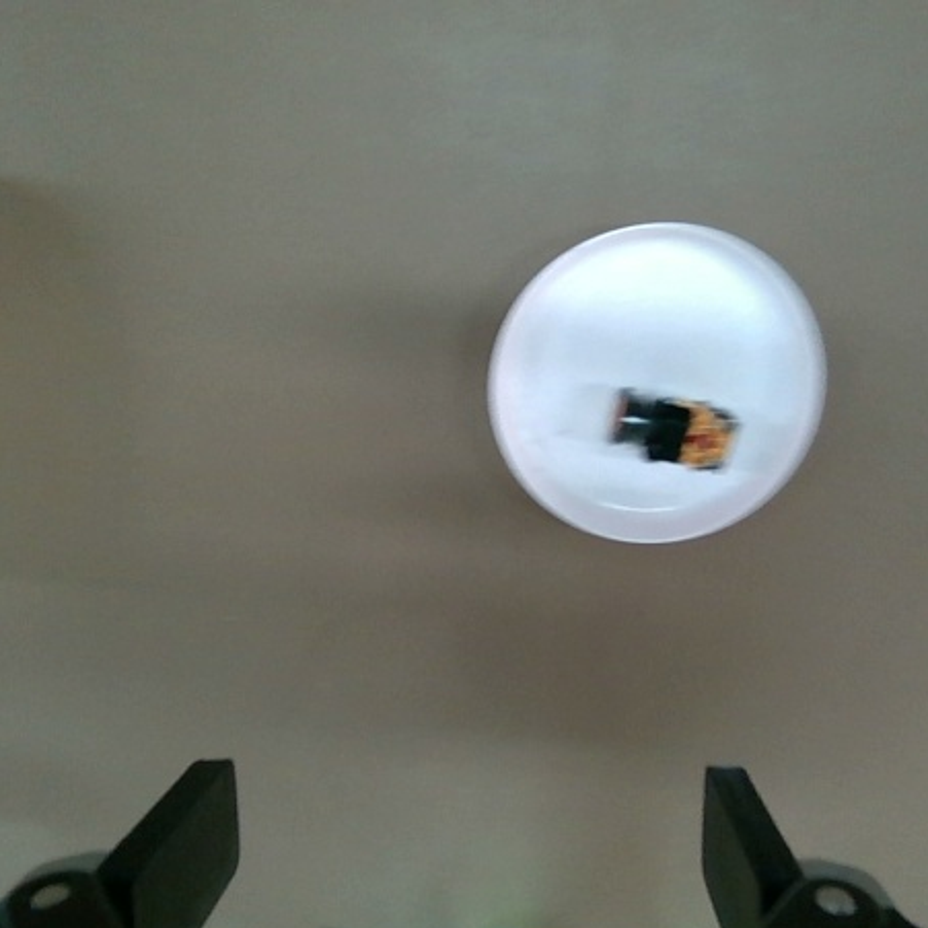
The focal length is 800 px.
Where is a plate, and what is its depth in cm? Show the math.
Position in the image: (673, 313)
Opposite edges: (488, 382), (824, 382)
Span in pixels = 824 - 488 = 336 px
Real span ~ 18.9 cm
Depth = focal length * real span / span in pixels = 800 * 18.9 / 336 = 45.0 cm
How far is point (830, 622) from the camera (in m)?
0.514
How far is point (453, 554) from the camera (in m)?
0.514
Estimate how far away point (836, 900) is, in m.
0.104
